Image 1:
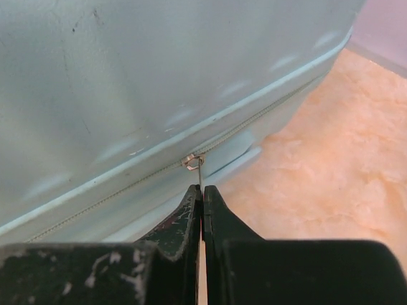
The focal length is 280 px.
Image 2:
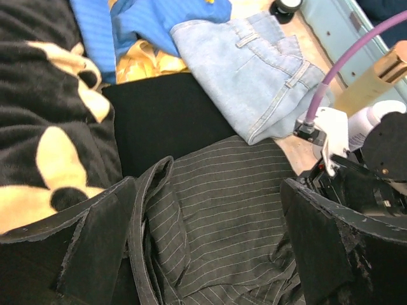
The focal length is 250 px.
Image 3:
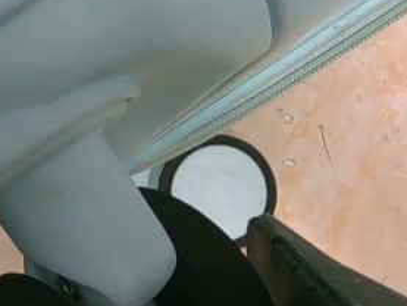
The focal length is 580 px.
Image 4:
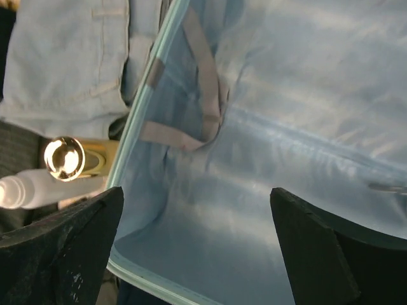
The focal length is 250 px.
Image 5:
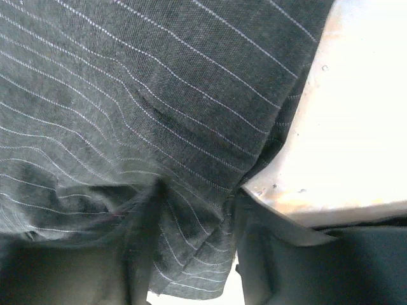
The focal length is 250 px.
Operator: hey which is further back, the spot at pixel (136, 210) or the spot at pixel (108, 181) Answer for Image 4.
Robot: spot at pixel (136, 210)
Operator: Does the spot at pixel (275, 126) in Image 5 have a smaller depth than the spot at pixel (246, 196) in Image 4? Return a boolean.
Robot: True
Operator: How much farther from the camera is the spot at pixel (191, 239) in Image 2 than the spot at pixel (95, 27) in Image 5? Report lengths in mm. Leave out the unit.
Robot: 212
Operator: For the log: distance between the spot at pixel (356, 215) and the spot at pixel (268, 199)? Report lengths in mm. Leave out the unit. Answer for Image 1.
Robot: 91
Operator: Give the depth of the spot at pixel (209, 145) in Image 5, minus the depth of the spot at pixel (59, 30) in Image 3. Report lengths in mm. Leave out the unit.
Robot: 30
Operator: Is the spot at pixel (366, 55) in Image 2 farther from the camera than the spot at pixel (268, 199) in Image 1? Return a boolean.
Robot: True
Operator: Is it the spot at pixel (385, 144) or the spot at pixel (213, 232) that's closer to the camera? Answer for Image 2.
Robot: spot at pixel (385, 144)
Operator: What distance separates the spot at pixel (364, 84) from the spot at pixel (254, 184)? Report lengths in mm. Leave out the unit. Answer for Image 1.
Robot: 195
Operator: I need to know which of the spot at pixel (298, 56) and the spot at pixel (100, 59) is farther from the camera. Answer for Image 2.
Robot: spot at pixel (298, 56)
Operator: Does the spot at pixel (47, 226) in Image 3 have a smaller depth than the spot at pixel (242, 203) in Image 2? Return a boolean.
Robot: True
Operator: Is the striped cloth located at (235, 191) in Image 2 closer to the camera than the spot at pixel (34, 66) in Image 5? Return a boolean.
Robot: False
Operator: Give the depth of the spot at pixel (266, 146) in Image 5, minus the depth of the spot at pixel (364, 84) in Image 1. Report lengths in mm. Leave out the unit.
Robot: -217
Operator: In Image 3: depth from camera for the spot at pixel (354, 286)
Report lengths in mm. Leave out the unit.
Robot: 101
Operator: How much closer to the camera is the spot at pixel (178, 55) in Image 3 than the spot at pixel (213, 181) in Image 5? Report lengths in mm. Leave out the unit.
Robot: 29
